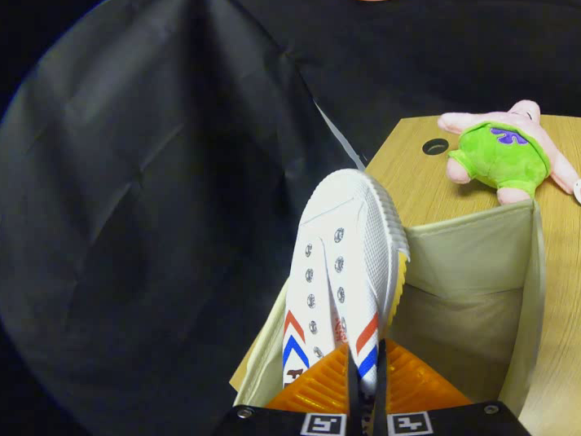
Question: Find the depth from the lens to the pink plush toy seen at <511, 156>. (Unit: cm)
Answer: around 26 cm

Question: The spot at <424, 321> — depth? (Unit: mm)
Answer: around 278 mm

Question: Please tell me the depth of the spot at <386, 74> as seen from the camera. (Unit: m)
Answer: around 0.70 m

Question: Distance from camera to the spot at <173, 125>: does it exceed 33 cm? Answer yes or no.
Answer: yes

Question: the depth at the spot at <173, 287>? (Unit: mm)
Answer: around 745 mm

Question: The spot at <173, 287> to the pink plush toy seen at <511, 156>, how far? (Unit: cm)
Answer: around 88 cm

